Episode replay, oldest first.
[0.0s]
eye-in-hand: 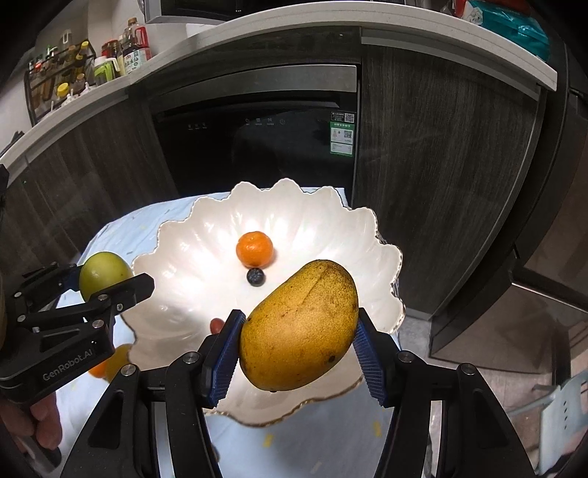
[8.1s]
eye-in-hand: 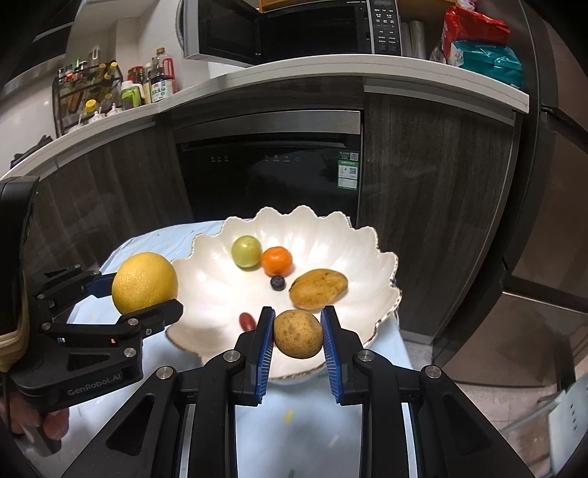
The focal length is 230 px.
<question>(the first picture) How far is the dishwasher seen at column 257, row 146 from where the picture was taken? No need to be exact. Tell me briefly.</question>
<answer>Looks like 18 inches.</answer>
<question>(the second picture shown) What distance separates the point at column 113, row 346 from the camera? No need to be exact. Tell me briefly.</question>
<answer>3 inches, roughly.</answer>
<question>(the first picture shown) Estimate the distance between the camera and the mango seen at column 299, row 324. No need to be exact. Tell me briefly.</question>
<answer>I'd say 4 inches.</answer>
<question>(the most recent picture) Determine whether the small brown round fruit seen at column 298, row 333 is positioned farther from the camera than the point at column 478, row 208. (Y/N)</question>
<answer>N</answer>
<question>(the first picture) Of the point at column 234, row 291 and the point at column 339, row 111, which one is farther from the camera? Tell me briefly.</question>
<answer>It would be the point at column 339, row 111.</answer>
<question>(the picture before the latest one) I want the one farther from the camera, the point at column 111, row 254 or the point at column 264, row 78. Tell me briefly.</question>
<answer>It would be the point at column 264, row 78.</answer>
